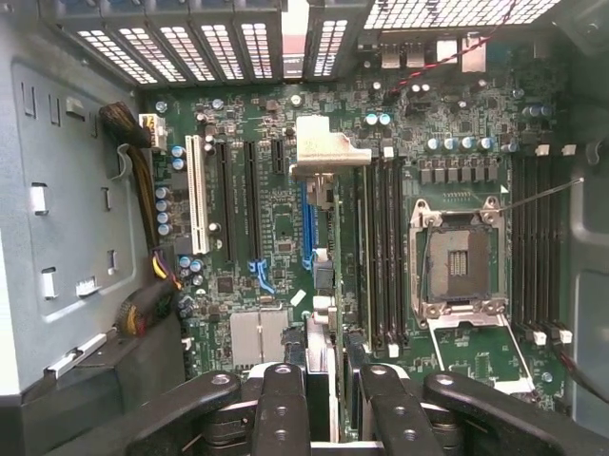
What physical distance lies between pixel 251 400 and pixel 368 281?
17.5cm

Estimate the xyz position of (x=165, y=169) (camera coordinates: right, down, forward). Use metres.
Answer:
(-0.104, -0.048, 0.281)

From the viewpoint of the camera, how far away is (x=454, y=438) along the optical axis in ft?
0.311

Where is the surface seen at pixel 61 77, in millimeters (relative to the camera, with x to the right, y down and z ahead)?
(-120, -77, 184)

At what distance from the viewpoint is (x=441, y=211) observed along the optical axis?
0.286 m

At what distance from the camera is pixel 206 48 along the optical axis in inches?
8.27

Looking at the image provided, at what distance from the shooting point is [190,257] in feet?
0.933

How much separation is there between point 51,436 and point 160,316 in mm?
106

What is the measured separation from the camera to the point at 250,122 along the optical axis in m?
0.281

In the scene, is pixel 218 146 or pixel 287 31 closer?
pixel 287 31

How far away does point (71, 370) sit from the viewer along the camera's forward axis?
0.171 meters

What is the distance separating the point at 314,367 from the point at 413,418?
0.046m

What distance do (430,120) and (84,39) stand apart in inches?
9.06

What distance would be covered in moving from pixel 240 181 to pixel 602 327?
28.8cm

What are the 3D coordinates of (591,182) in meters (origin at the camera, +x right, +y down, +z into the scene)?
(0.215, -0.037, 0.277)

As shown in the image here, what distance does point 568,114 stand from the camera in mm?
288

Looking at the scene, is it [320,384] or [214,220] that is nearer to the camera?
[320,384]

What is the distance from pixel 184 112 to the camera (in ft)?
0.913

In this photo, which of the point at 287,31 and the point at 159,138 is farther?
the point at 159,138

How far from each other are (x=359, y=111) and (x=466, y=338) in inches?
7.84

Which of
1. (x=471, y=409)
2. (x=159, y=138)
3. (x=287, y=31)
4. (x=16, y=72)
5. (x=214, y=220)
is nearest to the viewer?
(x=471, y=409)

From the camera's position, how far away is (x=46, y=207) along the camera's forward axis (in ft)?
0.550

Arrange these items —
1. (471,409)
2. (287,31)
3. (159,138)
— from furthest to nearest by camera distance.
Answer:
(159,138), (287,31), (471,409)
